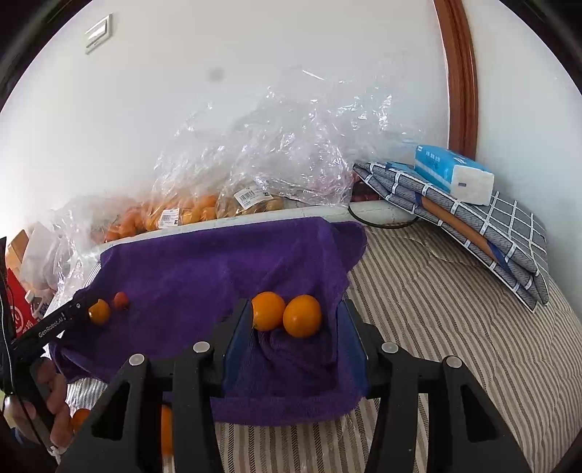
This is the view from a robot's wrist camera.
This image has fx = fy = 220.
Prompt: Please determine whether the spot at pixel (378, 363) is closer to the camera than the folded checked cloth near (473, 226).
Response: yes

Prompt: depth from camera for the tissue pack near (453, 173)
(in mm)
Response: 245 mm

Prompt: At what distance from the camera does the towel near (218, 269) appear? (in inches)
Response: 10.1 in

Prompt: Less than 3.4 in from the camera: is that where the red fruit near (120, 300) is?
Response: no

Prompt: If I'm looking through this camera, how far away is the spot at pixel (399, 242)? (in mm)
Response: 271 mm

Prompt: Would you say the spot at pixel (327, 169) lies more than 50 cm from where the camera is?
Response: no

